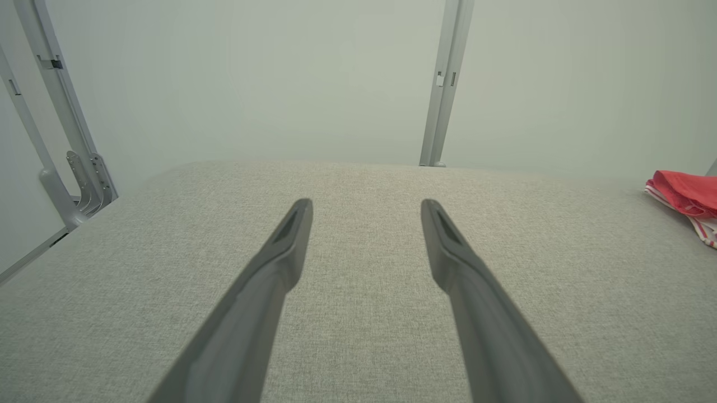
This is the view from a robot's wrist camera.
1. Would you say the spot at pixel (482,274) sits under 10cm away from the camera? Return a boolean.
True
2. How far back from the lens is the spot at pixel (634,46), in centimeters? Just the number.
68.4
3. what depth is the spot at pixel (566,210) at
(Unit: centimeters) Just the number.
37.7
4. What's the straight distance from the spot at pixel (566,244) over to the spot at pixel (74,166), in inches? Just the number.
48.5
